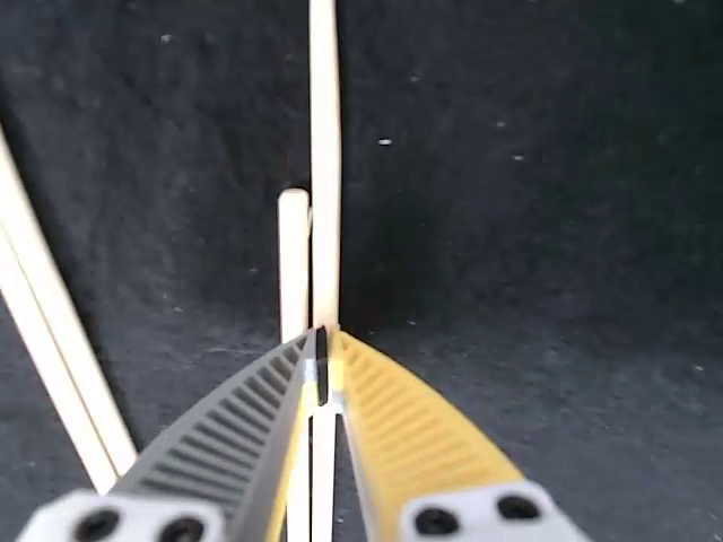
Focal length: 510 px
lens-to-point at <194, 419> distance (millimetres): 94
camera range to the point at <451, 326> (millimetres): 124
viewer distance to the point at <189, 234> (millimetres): 117
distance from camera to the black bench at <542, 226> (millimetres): 112
